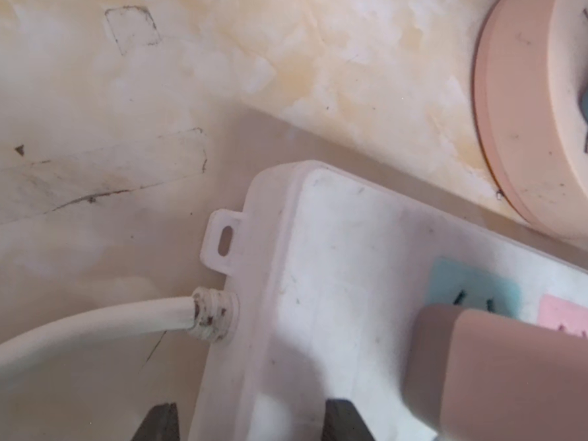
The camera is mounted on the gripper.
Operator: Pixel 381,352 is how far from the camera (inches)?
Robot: 4 in
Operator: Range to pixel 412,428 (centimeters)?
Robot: 12 cm
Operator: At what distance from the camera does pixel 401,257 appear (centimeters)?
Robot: 12 cm
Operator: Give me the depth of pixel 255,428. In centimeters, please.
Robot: 10 cm
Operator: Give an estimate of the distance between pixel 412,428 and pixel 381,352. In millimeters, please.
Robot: 20 mm
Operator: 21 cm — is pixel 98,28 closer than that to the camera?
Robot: yep
